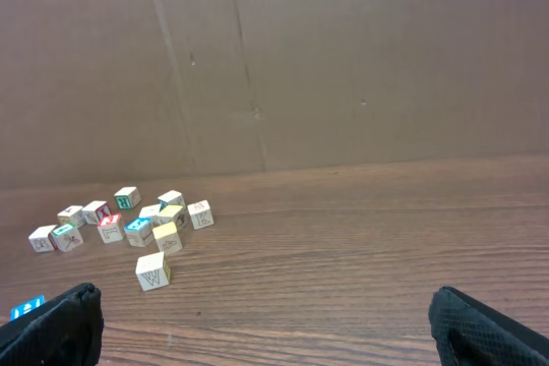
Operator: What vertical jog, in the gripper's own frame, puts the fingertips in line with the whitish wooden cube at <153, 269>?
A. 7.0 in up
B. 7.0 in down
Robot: B. 7.0 in down
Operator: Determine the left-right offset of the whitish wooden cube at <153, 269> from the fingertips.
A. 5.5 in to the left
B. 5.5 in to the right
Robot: A. 5.5 in to the left
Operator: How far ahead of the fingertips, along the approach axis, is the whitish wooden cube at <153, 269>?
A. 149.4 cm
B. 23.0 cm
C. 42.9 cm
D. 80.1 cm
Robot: B. 23.0 cm
